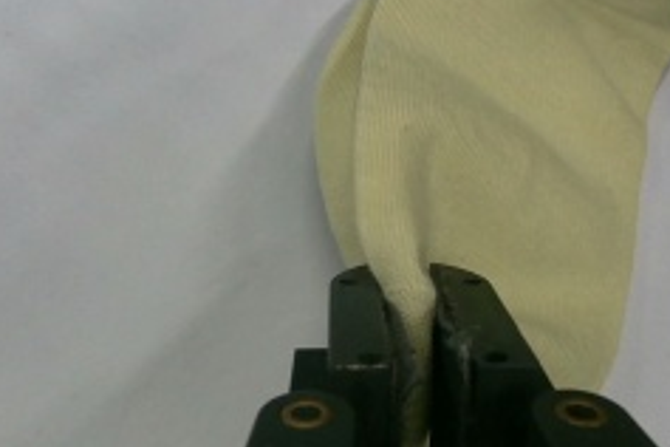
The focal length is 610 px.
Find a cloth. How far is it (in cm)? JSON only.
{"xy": [504, 52], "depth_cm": 15.8}
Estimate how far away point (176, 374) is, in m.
0.12
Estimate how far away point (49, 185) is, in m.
0.12
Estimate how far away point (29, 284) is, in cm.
11.6
